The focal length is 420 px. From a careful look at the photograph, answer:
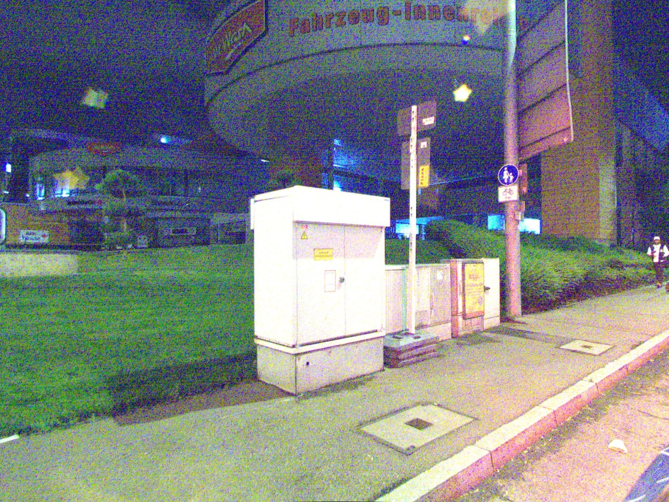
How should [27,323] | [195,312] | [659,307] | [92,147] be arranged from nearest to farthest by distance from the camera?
[27,323] → [195,312] → [659,307] → [92,147]

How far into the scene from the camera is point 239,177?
174 ft

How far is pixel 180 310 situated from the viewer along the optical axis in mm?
6065

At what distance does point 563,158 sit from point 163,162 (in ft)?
136

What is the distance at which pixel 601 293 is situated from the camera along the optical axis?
12.1 m

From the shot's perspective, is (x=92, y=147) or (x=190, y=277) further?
(x=92, y=147)

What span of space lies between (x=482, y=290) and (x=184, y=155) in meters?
48.4

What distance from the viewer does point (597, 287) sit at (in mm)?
12738

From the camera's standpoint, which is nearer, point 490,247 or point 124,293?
point 124,293

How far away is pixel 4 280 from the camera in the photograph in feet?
19.3

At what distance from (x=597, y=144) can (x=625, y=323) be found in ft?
66.7

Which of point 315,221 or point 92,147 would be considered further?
point 92,147

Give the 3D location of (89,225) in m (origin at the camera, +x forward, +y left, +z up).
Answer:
(58.56, 34.18, 3.47)

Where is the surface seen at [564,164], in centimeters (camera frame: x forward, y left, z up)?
(2501, -1400, 507)

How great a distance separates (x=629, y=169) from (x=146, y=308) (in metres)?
40.2

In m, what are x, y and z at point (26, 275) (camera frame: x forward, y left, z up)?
(6.80, 4.99, -0.37)

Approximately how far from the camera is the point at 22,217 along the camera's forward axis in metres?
53.6

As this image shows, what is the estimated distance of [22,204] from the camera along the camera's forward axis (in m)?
53.6

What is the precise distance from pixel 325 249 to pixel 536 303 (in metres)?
6.94

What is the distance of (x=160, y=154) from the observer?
4849 cm

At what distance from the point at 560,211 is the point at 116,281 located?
25432 millimetres

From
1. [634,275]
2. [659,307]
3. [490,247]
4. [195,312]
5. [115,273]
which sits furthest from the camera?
[634,275]

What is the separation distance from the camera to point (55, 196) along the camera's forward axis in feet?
162
